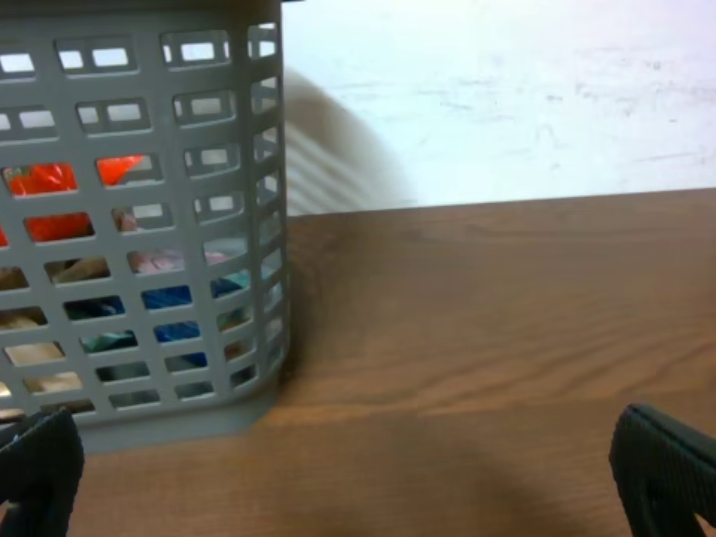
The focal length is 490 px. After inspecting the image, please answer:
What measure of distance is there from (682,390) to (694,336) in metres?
0.073

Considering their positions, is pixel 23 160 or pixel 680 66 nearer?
pixel 23 160

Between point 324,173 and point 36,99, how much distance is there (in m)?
0.430

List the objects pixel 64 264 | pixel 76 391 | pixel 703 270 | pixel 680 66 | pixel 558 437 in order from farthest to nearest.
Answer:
pixel 680 66
pixel 703 270
pixel 558 437
pixel 76 391
pixel 64 264

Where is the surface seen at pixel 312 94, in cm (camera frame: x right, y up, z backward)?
(-5.1, 19.8, -55.2)

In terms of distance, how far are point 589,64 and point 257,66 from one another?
18.98 inches

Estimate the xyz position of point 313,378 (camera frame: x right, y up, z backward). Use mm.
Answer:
(-32, -82, -362)

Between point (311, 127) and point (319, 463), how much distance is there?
39.7 cm

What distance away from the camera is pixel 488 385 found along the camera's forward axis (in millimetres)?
346

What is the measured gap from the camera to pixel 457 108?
56.7cm

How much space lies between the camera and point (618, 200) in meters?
0.619

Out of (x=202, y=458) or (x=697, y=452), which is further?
(x=202, y=458)

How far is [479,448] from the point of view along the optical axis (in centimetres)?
29.9

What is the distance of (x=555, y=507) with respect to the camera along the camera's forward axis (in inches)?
10.32

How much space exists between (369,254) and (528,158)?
249 mm

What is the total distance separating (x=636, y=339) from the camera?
381 millimetres

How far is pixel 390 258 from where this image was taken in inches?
20.29

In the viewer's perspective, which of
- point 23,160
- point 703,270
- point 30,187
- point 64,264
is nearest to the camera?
point 23,160

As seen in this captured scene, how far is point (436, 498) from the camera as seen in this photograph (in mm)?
271

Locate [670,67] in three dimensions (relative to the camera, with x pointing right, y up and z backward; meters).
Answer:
(0.366, 0.235, -0.553)

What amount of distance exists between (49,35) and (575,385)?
35.5cm

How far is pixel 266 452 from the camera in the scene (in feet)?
1.003
